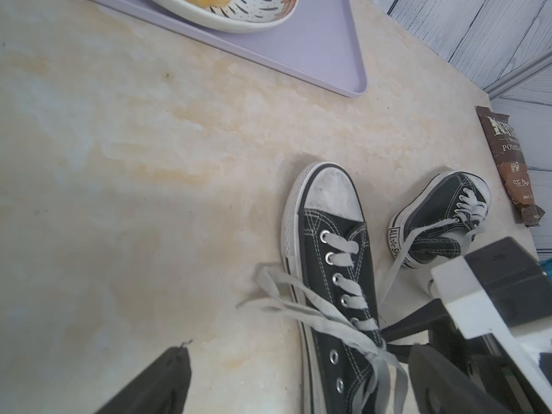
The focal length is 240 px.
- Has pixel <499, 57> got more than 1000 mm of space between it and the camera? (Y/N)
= N
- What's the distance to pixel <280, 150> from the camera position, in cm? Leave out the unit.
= 23.4
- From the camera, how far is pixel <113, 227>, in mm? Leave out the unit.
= 154
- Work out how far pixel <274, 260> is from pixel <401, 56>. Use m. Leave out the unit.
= 0.443
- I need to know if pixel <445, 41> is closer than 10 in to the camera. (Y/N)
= N
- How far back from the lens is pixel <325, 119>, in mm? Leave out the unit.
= 278
